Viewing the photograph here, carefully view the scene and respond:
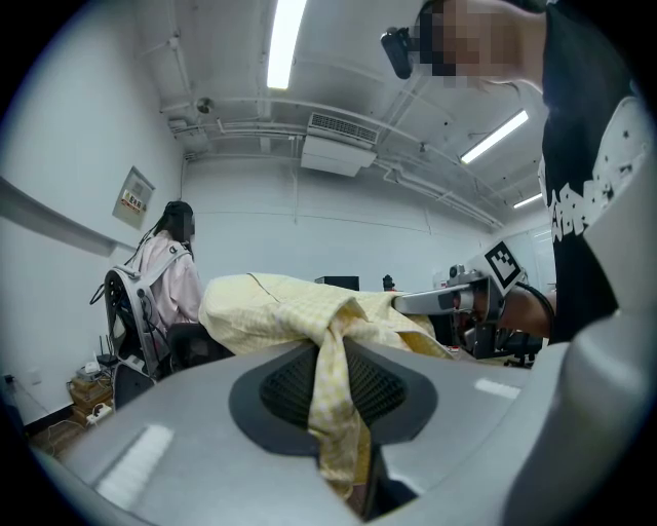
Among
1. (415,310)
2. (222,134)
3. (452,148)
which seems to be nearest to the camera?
(415,310)

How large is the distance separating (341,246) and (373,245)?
54.7cm

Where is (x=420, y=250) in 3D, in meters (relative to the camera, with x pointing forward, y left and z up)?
(2.696, -1.742, 0.230)

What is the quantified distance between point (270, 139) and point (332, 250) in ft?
6.369

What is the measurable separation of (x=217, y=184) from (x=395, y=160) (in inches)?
111.46

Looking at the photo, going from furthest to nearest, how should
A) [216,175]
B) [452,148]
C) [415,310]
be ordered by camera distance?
[452,148]
[216,175]
[415,310]

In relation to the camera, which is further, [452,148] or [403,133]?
[452,148]

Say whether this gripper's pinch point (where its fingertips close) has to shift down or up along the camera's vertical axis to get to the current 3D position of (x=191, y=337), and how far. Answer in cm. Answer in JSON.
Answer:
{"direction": "down", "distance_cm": 15.0}

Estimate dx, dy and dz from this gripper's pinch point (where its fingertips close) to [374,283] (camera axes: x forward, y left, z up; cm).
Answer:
(220.3, -68.9, -26.7)

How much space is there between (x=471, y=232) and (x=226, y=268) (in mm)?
5702

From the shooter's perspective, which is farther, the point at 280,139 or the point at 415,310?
the point at 280,139

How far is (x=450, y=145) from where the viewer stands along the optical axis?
2084 mm

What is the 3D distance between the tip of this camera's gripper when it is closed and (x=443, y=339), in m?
0.188

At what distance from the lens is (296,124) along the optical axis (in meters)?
1.673

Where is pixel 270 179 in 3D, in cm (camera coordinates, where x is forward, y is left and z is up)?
(211.1, 88.3, 126.1)

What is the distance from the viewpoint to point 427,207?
9.735 feet

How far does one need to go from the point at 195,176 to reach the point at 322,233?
222.1 centimetres

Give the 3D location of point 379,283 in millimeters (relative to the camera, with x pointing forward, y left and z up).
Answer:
(2340, -789, -325)

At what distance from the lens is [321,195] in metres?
2.296

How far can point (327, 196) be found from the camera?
2.321 metres

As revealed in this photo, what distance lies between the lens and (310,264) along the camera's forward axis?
82.40 inches

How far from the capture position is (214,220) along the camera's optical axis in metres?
1.813

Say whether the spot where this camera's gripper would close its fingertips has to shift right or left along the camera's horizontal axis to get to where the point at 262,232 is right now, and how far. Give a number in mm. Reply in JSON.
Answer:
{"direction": "left", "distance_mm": 904}

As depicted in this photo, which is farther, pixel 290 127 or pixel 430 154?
pixel 430 154

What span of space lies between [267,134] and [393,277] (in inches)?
114.62

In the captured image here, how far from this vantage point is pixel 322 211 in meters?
2.260

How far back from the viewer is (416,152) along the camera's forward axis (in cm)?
233.9
